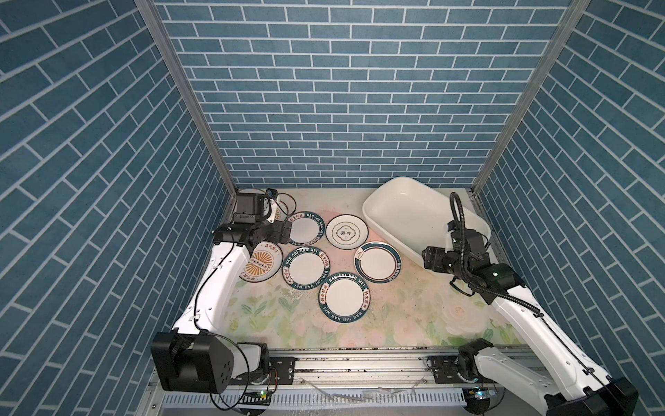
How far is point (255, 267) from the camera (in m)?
0.97
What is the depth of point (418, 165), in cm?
117.2
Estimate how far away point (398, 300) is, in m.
0.90
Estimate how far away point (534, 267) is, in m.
0.90
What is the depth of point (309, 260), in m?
1.00
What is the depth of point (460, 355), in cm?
67.5
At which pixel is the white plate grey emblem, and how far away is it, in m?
(346, 231), 1.074 m
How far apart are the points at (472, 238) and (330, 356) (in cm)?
55.2
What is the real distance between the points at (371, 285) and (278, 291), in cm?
33.4
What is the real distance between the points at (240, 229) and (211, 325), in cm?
19.8
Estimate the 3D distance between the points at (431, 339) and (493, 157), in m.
0.80
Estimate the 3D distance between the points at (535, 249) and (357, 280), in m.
0.63
